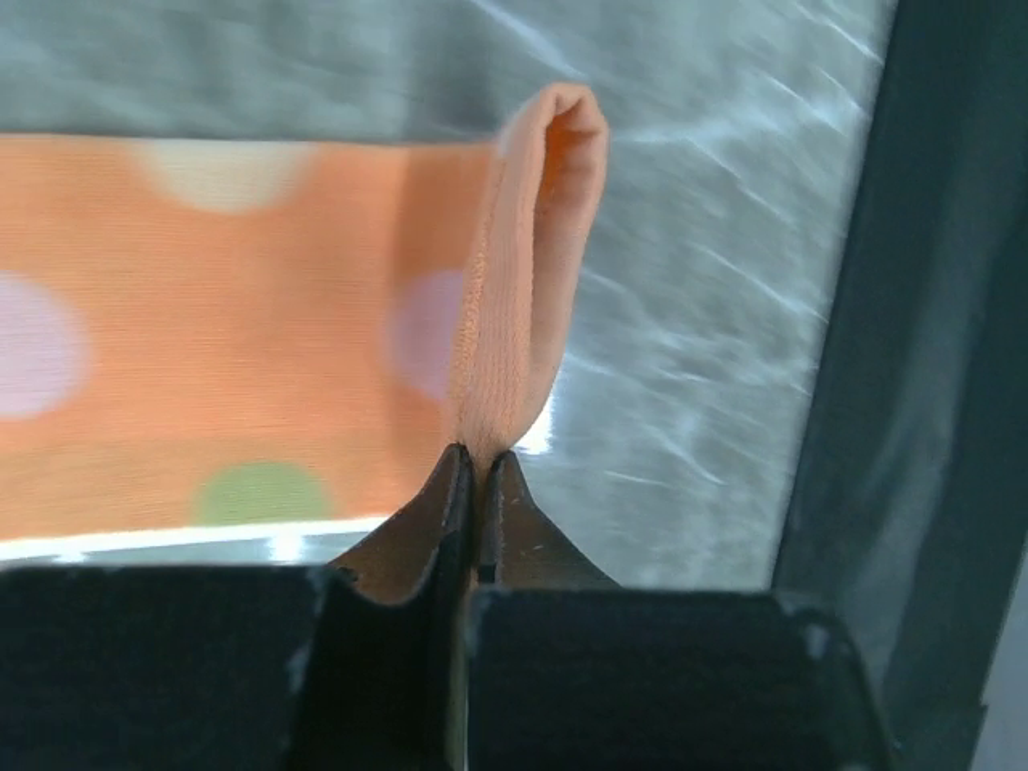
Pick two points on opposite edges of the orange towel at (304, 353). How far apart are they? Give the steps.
Actual size ≈ 12.2 cm
Endpoints: (291, 144), (315, 518)
Size in the image = √((315 - 291)² + (518 - 144)²) = 375 px
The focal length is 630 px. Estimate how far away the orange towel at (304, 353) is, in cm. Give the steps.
Depth = focal length · actual size / size in the image = 630 · 12.2 / 375 = 20.5 cm
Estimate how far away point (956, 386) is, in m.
0.250
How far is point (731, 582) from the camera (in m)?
0.258
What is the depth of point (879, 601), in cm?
27.1
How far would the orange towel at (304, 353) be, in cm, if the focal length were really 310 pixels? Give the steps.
Depth = focal length · actual size / size in the image = 310 · 12.2 / 375 = 10.1 cm
